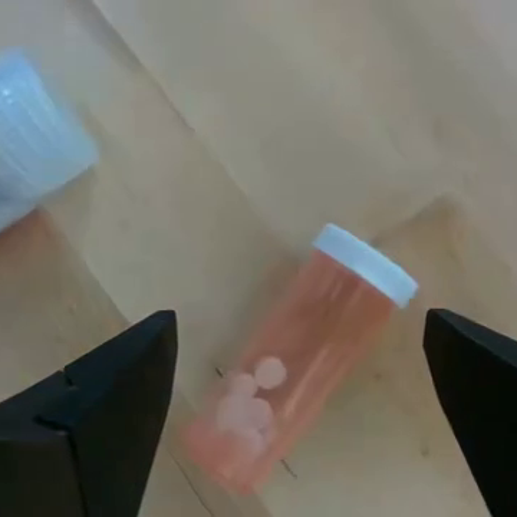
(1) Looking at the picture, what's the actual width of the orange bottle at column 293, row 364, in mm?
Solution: 25 mm
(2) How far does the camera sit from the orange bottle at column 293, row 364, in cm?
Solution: 11.2 cm
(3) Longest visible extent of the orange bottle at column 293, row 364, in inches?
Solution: 2.7 in
